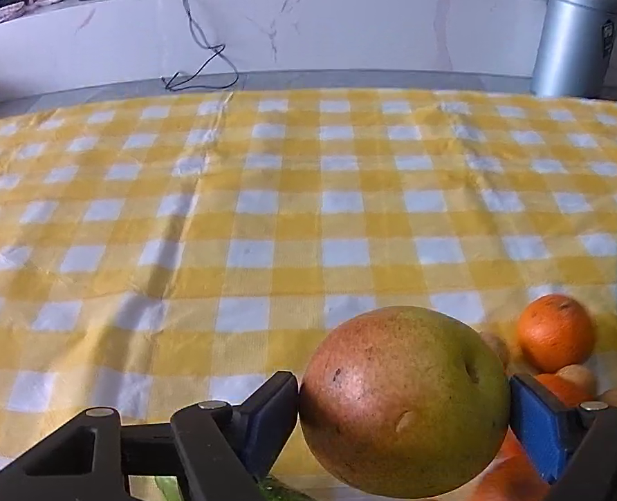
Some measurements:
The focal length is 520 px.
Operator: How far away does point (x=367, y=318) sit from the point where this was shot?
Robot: It's roughly 14.3 centimetres from the lens.
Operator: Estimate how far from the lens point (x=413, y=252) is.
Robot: Close to 33.6 centimetres.
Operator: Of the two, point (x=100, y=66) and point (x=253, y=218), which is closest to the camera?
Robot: Point (x=253, y=218).
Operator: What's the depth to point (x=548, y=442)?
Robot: 10.0 centimetres, roughly.
